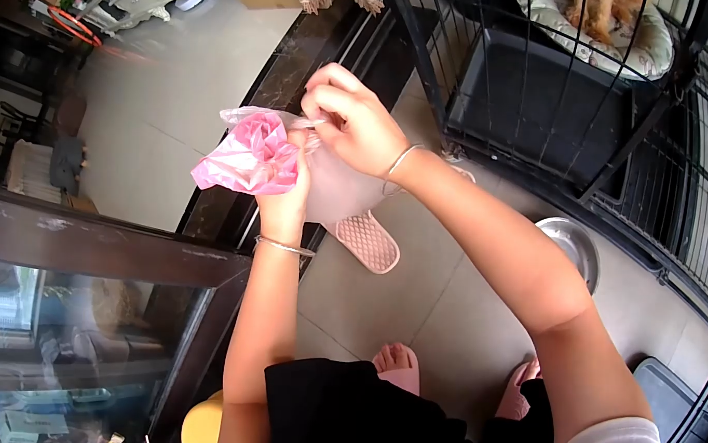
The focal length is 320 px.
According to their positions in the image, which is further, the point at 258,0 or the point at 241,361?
the point at 258,0

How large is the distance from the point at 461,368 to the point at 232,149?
58.1cm

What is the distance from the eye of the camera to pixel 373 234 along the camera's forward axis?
0.682m

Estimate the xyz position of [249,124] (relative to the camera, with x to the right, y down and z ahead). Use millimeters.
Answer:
(-97, -93, 281)

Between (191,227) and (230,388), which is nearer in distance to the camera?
(230,388)

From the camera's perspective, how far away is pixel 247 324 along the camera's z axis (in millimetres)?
303

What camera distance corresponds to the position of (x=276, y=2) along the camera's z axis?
0.924 meters

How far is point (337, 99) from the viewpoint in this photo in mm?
257

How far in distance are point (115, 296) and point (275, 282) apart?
78.5 cm

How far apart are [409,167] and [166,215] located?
93.0 centimetres

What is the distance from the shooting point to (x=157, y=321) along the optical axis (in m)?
0.856

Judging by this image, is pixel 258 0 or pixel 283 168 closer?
pixel 283 168

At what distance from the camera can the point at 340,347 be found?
676mm

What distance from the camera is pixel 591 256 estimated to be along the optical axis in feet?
1.584

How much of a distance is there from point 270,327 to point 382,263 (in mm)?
402

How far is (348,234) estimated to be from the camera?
684 millimetres

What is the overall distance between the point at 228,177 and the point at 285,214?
0.066 meters

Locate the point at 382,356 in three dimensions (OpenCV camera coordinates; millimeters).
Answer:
(64, 266, 597)

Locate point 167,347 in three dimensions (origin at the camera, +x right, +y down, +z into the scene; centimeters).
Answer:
(-57.5, 39.4, 81.5)

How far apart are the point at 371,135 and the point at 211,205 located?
718 millimetres

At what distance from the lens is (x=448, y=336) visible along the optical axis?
24.03 inches
